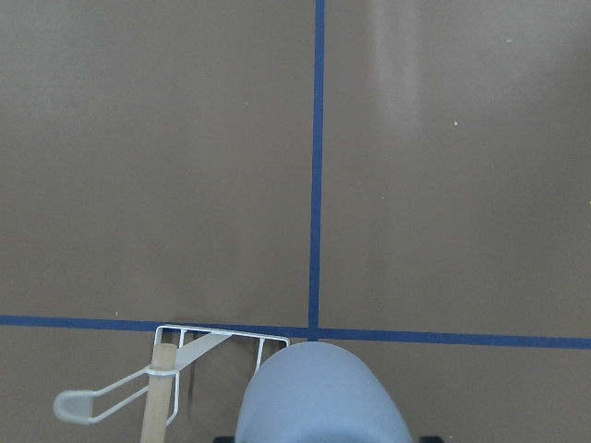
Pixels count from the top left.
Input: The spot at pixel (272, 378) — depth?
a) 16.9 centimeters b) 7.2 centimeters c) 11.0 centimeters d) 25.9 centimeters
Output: a) 16.9 centimeters
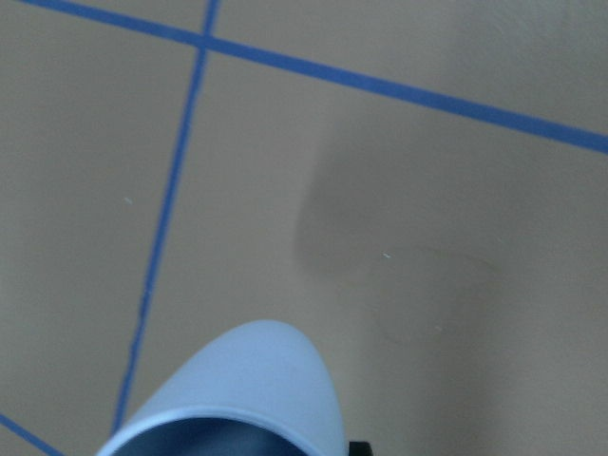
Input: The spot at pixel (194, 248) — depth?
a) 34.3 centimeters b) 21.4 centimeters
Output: a) 34.3 centimeters
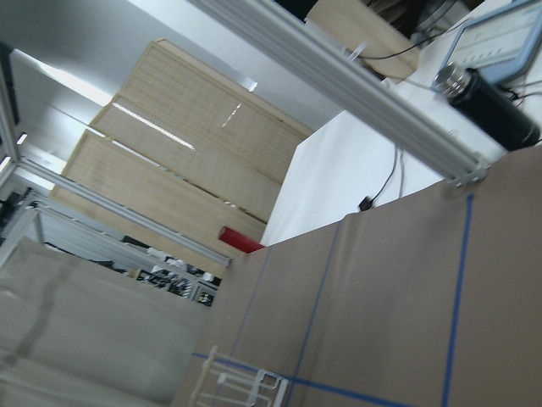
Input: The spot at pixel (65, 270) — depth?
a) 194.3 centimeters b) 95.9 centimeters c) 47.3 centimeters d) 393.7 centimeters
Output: a) 194.3 centimeters
